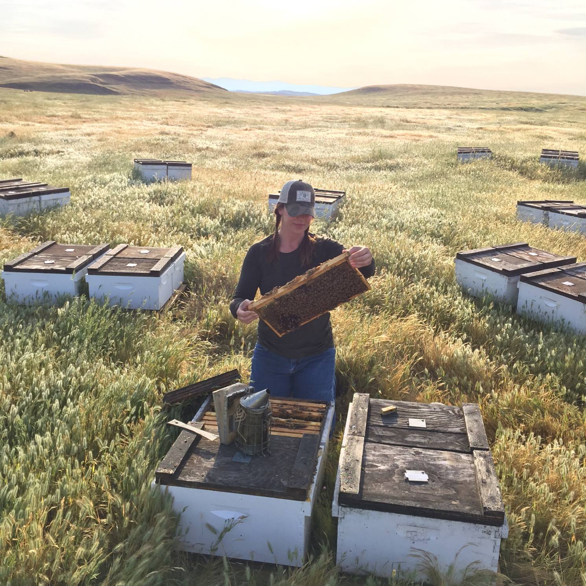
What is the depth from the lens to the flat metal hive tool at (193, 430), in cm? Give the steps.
Opposite edges: (169, 421), (217, 439)
Real size across the view ~ 38.4 cm
Apparent size = sqrt((217 - 169)**2 + (439 - 421)**2) = 51 px
Focal length ~ 490 px
Depth = focal length * real size / apparent size = 490 * 38.4 / 51 = 368.9 cm
